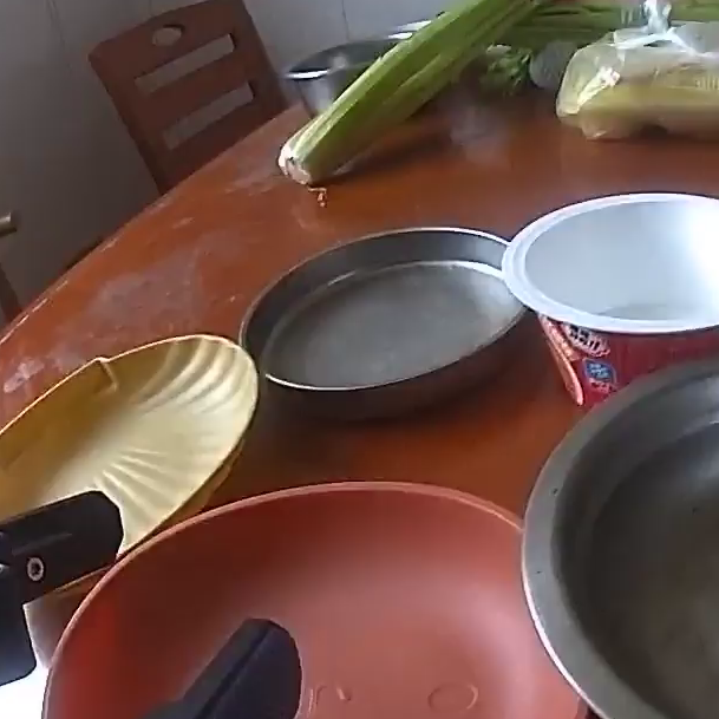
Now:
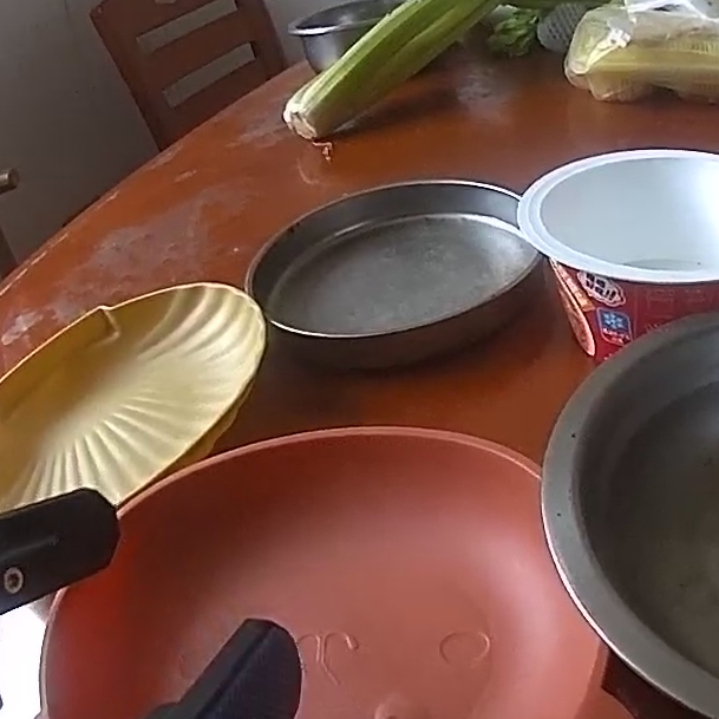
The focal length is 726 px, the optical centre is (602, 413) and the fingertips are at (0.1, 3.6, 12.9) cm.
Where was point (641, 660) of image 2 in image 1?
[618, 716]
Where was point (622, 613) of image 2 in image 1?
[601, 668]
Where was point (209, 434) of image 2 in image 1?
[205, 487]
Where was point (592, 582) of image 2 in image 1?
[570, 638]
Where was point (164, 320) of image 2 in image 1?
[161, 372]
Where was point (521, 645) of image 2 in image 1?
[506, 696]
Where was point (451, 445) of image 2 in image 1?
[436, 500]
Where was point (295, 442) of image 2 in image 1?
[286, 497]
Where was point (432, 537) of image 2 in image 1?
[419, 591]
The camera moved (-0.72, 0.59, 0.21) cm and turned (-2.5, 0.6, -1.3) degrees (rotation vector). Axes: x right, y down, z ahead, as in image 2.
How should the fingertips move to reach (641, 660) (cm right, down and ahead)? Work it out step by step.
In image 1: (618, 716)
Lens distortion: large, but it mostly cancels out here
With the camera's turn undone = (618, 716) rotated by (2.5, -0.6, 1.3) degrees = (604, 680)
Shift in x = 604 - 641 = -37 px
Pixels from centre = 604 - 602 = 2 px
Depth = (focal length * move right - pixels from centre * move ahead) / shift = (726 * (-0.72) - 2 * 0.21) / (-37) = (-522.72 - 0.42) / (-37) = -523.14 / (-37) = 14.1 cm
Right of the camera ≈ 0.8 cm
Down from the camera ≈ 5.0 cm
Offset = (right, down, depth) - fingertips = (0.8, 5.0, 14.1) - (0.1, 3.6, 12.9) = (0.7, 1.4, 1.2) cm
Is that point where the fingertips would close? maybe
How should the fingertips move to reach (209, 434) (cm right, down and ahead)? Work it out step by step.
In image 1: (205, 487)
Lens distortion: too large to triangulate
Estimated depth ≈ 20.8 cm
Right of the camera ≈ -12.6 cm
Down from the camera ≈ 0.6 cm
Offset = (right, down, depth) - fingertips = (-12.6, 0.6, 20.8) - (0.1, 3.6, 12.9) = (-12.7, -3.0, 7.9) cm
Is that point where the fingertips would close? no
